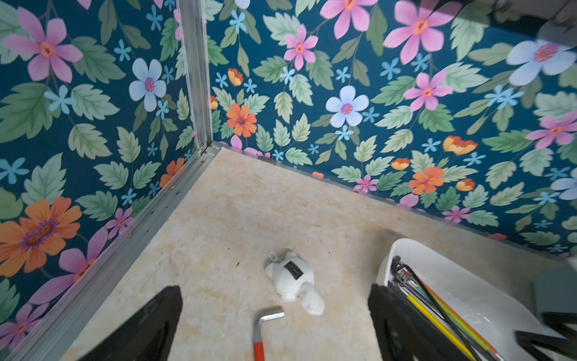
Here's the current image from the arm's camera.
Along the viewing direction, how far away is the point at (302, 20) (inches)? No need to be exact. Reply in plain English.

Measured from the camera, the point at (302, 20) is 15 inches away.

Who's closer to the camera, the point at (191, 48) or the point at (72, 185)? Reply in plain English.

Of the point at (191, 48) and the point at (72, 185), the lower depth value goes to the point at (72, 185).

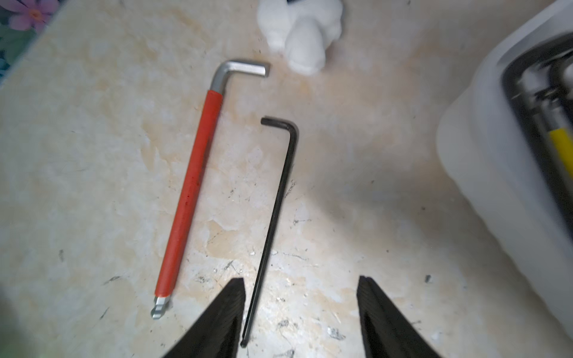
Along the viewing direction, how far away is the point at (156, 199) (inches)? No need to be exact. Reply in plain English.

Measured from the camera, the point at (156, 199) is 8 inches away.

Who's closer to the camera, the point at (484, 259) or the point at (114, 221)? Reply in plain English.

Of the point at (484, 259) and the point at (114, 221), the lower depth value goes to the point at (484, 259).

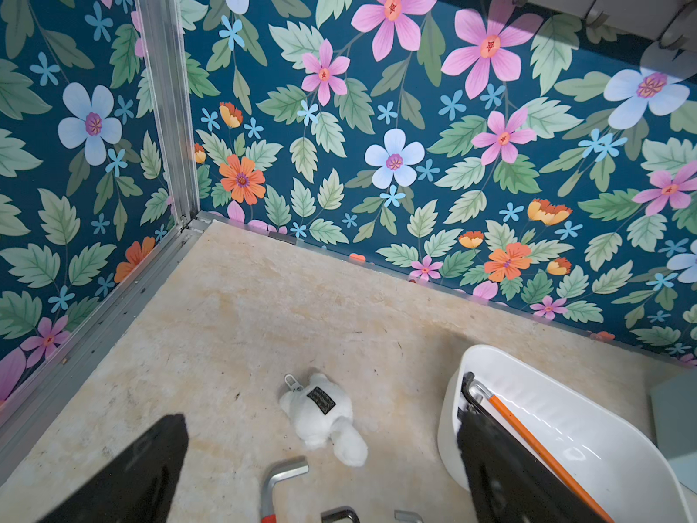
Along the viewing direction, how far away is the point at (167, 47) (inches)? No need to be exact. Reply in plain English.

Measured from the camera, the point at (167, 47) is 15 inches away.

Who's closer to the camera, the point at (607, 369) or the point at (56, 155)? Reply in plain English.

Of the point at (607, 369) and the point at (56, 155), the lower depth value goes to the point at (56, 155).

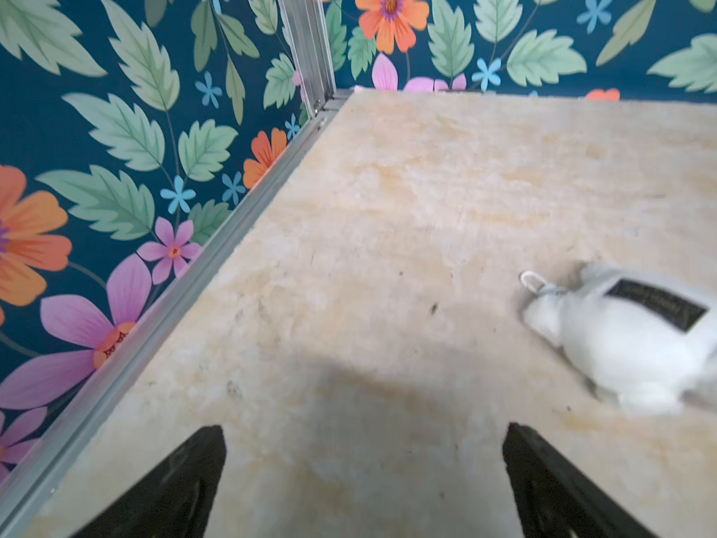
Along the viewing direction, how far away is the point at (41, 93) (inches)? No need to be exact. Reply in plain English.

Measured from the camera, the point at (41, 93) is 8 inches away.

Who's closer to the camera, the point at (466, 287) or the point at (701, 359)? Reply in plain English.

Of the point at (466, 287) and the point at (701, 359), the lower depth value goes to the point at (701, 359).

